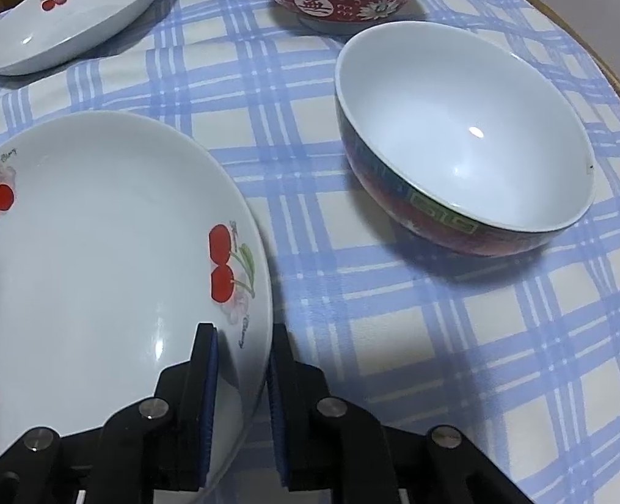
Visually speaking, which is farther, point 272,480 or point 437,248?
point 437,248

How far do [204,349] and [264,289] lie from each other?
2.5 cm

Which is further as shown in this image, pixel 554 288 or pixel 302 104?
pixel 302 104

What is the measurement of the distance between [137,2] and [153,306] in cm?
21.0

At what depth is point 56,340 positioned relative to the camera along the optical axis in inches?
5.14

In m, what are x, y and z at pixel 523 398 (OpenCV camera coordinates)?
(0.087, 0.057, 0.124)

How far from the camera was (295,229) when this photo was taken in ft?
0.499

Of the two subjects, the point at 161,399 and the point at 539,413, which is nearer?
the point at 161,399

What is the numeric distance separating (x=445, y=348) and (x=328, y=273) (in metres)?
0.054

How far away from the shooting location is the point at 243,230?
12.3 centimetres

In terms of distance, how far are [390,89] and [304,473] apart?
0.151 meters

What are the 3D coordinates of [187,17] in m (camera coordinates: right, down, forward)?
(-0.081, -0.171, 0.224)

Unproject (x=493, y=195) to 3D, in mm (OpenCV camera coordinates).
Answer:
(89, -25, 164)

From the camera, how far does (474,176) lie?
168mm

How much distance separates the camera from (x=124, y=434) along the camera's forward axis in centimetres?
6.2

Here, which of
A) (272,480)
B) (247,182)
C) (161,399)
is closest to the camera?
(161,399)

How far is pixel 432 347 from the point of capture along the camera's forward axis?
0.134 meters

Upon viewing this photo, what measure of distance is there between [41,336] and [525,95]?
0.805 ft

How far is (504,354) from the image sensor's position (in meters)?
0.133

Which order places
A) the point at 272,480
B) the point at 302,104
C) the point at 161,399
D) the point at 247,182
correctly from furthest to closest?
the point at 302,104 > the point at 247,182 > the point at 272,480 > the point at 161,399

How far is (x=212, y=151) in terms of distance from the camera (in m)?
0.163

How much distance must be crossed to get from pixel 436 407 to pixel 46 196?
0.628ft

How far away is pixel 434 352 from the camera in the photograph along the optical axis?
0.133 metres
